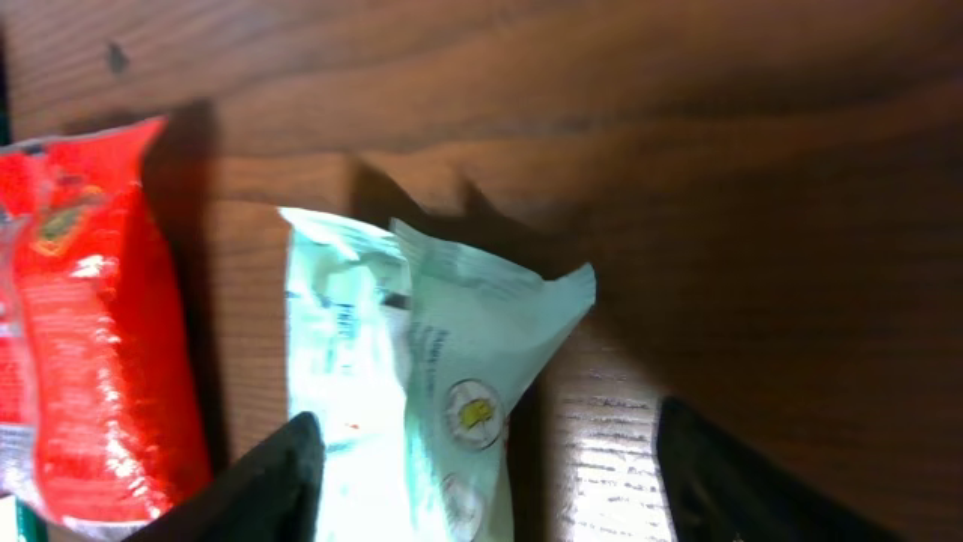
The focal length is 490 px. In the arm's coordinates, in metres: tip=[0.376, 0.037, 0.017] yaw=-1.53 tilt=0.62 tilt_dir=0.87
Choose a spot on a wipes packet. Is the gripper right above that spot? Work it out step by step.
Wipes packet: pixel (429, 325)
Where the gripper would land: (476, 448)
Error right in the image: about -0.009 m
Error up in the image: about 0.023 m
Image right, in the arm's axes = (cos(yaw), sin(yaw)) = (cos(-1.53), sin(-1.53)) = (0.041, -0.999)
Image up, in the arm's axes = (-sin(yaw), cos(yaw)) = (0.999, 0.041)
Move = error right * image right + error up * image up = -0.009 * (0.041, -0.999) + 0.023 * (0.999, 0.041) = (0.023, 0.010) m
New position = tip + move = (0.376, 0.037) + (0.023, 0.010) = (0.399, 0.047) m
Distance to move = sqrt(0.023^2 + 0.010^2) = 0.025 m
Lined up (within 0.02 m)? 0.025 >= 0.02, so no
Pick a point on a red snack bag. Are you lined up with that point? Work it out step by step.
Red snack bag: pixel (118, 449)
Where the gripper would land: (476, 448)
Error right in the image: about -0.134 m
Error up in the image: about -0.027 m
Image right, in the arm's axes = (cos(yaw), sin(yaw)) = (cos(-1.53), sin(-1.53)) = (0.041, -0.999)
Image up, in the arm's axes = (-sin(yaw), cos(yaw)) = (0.999, 0.041)
Move = error right * image right + error up * image up = -0.134 * (0.041, -0.999) + (-0.027) * (0.999, 0.041) = (-0.032, 0.133) m
New position = tip + move = (0.376, 0.037) + (-0.032, 0.133) = (0.344, 0.170) m
Distance to move = sqrt((-0.032)^2 + 0.133^2) = 0.137 m
Lined up (within 0.02 m)? 0.137 >= 0.02, so no
